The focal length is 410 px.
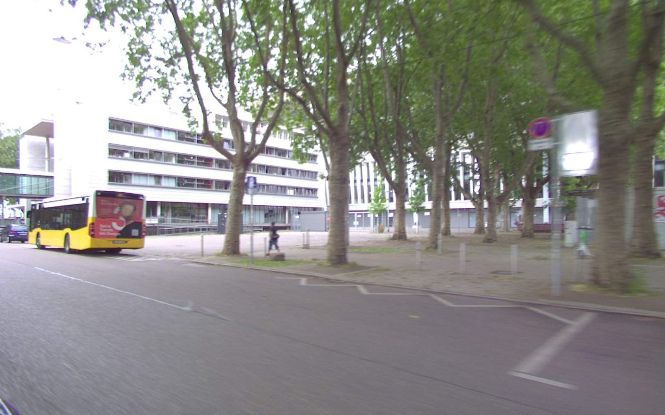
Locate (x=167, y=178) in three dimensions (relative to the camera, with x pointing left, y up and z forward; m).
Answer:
(20.57, 3.59, 50.92)

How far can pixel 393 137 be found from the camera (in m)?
30.6

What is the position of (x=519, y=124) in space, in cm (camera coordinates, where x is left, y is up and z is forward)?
(-1383, 597, 3009)

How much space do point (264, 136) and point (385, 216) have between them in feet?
113

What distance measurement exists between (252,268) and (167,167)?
136ft

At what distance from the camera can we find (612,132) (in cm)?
822

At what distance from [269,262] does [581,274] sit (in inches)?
424

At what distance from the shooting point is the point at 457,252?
1873 centimetres

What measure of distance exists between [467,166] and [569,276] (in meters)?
28.8

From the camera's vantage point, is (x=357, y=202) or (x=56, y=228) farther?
(x=357, y=202)

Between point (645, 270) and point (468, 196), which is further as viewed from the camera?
point (468, 196)

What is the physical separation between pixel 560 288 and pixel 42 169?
70.5 meters

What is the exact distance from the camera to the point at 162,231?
51.3 m

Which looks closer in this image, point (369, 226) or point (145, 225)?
point (145, 225)

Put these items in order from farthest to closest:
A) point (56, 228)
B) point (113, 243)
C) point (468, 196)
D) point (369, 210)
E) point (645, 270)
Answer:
point (369, 210), point (468, 196), point (56, 228), point (113, 243), point (645, 270)

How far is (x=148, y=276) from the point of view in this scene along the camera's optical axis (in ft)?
39.0

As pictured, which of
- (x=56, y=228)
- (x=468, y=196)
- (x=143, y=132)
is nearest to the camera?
(x=56, y=228)

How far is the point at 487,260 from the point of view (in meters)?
15.7

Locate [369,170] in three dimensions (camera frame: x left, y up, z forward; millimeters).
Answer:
(-6832, 6649, 75106)

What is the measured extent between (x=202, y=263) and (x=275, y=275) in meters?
5.06

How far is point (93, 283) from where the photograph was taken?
10231 millimetres

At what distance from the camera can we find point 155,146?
50.2 meters

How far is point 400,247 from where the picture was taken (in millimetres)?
24193
